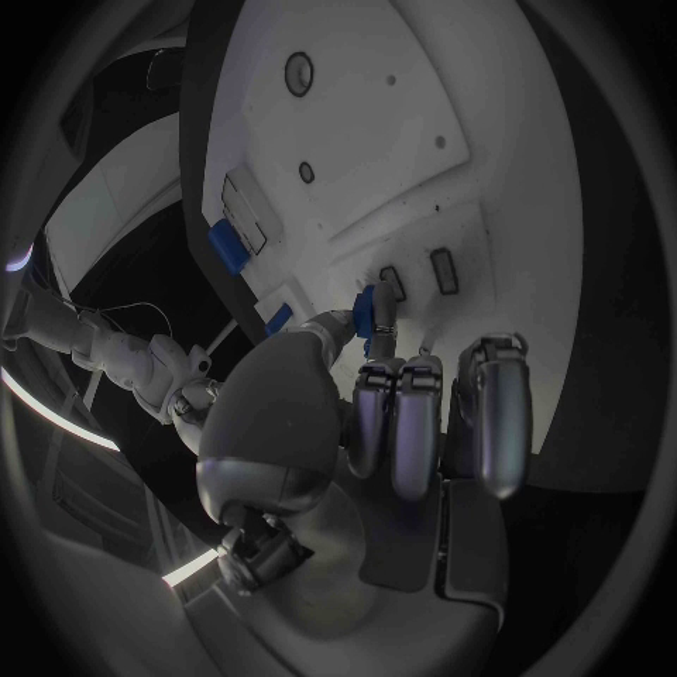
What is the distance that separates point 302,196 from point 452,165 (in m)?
0.101

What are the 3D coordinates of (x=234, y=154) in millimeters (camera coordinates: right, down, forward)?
(-107, -149, 140)

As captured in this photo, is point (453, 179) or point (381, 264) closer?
point (453, 179)

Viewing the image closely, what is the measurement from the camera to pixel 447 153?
6.1 centimetres

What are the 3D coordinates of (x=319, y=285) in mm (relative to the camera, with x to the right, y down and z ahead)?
(-23, -45, 192)

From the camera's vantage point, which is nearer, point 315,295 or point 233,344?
point 315,295

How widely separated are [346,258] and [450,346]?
9.7cm

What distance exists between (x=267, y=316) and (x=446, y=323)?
0.866 ft

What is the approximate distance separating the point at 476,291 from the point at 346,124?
10.0cm

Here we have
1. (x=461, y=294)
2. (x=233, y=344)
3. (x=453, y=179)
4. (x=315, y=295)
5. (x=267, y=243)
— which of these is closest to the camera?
(x=453, y=179)

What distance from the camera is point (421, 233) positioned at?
0.305 feet

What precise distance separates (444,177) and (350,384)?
256 mm

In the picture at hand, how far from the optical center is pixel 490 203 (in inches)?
2.63

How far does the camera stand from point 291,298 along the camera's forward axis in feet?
0.713

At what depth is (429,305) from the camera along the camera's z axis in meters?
0.117

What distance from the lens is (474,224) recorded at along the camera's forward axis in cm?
7.2

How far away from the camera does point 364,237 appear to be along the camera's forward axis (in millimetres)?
127

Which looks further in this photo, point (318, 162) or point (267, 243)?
point (267, 243)

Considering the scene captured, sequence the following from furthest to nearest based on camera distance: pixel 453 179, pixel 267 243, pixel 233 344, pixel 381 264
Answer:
pixel 233 344 > pixel 267 243 > pixel 381 264 > pixel 453 179

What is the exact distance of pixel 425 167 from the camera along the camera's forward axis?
0.070m

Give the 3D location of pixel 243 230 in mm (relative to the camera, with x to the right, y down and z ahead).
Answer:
(-110, -98, 185)

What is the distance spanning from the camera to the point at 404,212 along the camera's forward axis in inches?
3.90

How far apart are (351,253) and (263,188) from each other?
10.5cm
